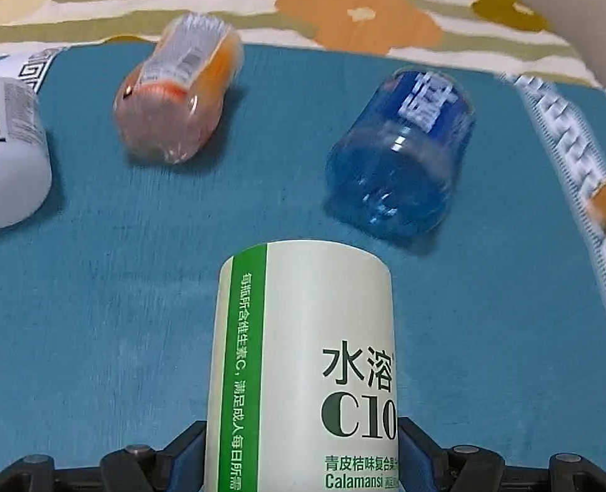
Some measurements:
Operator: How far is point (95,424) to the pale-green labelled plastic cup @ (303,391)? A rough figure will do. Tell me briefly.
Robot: ~122 millimetres
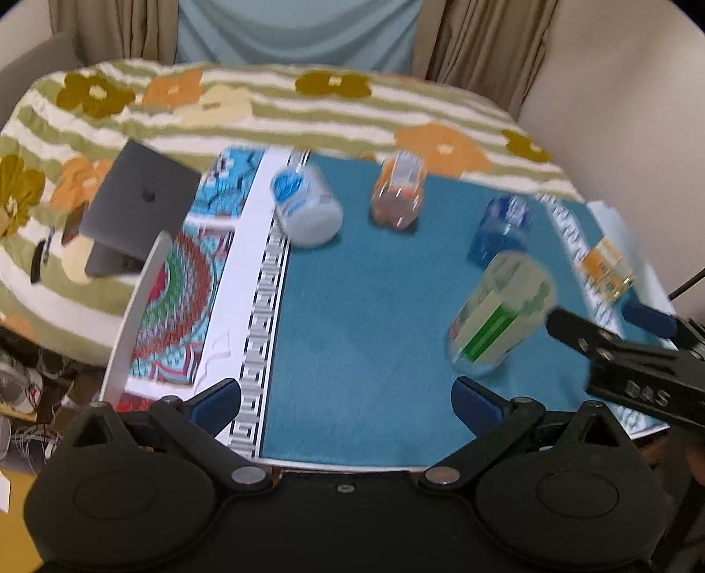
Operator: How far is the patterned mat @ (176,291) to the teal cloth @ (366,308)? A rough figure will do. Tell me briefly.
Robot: ~184 millimetres
